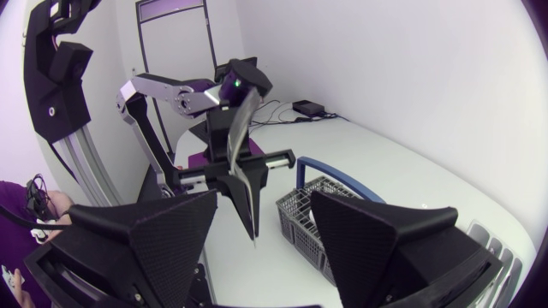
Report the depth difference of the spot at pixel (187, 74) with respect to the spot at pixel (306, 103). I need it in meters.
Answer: 1.2 m
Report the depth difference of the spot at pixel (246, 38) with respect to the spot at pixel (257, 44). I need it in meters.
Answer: 0.3 m
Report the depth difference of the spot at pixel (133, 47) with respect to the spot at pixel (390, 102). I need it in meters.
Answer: 1.3 m
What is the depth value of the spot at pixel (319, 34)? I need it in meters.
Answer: 1.0 m
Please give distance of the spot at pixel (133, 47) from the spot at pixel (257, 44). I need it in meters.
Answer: 1.8 m
